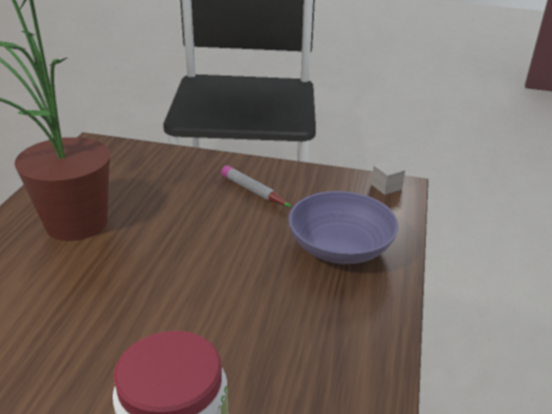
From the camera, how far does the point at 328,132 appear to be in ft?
9.05

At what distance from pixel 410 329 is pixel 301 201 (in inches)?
8.03

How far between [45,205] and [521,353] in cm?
141.1

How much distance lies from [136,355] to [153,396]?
36 millimetres

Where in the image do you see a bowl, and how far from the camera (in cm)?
(343,226), 72.2 cm

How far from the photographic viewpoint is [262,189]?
0.77 meters

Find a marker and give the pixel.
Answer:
[253,185]

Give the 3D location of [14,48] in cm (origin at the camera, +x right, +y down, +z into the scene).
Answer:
(-24.6, -15.0, 58.9)

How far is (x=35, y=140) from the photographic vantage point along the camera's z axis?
8.607 ft

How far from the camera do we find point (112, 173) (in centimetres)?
82.0

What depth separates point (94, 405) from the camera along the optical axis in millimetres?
507

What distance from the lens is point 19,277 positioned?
641mm

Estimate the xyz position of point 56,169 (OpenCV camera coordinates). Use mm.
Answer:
(-230, -39, 652)

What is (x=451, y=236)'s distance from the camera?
209.9cm

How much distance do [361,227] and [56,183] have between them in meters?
0.34

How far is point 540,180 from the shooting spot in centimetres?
243.5

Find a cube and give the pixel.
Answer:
[387, 177]
